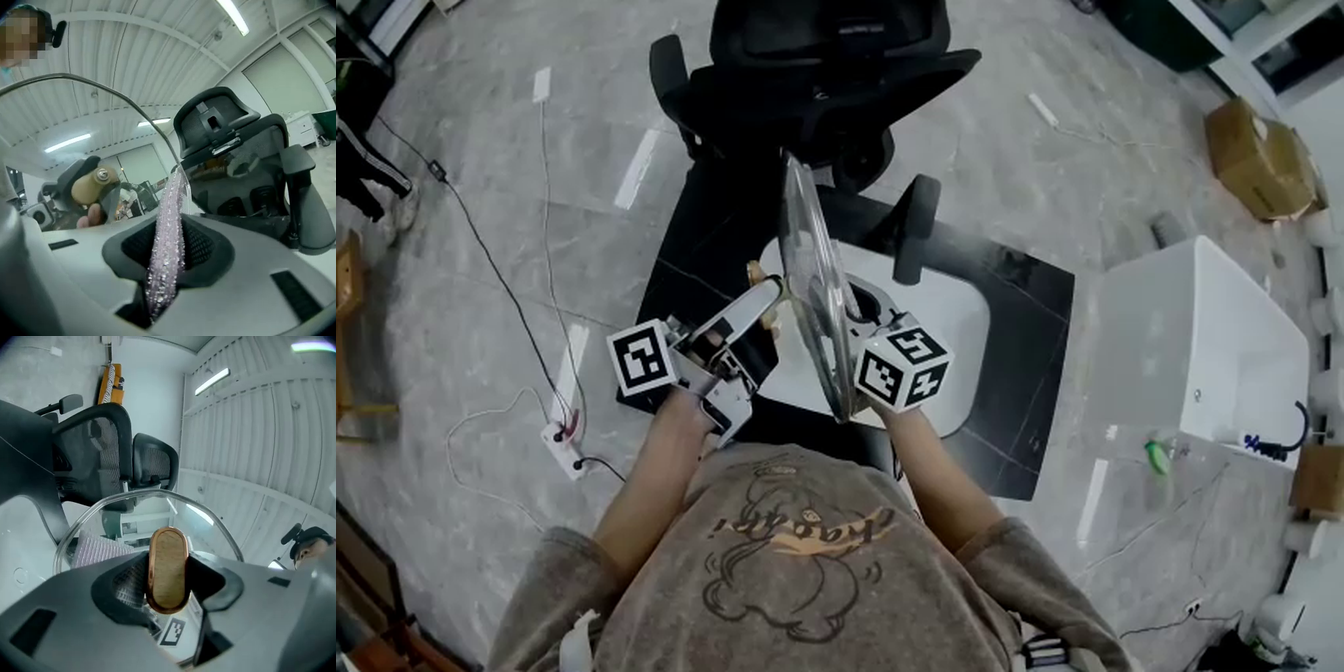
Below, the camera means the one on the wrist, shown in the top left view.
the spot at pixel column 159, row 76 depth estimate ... 65.7 in.
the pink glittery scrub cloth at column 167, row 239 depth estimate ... 2.7 in.
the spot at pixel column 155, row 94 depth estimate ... 86.0 in.
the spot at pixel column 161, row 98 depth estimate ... 96.7 in.
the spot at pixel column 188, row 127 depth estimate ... 14.7 in.
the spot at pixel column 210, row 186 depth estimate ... 15.3 in.
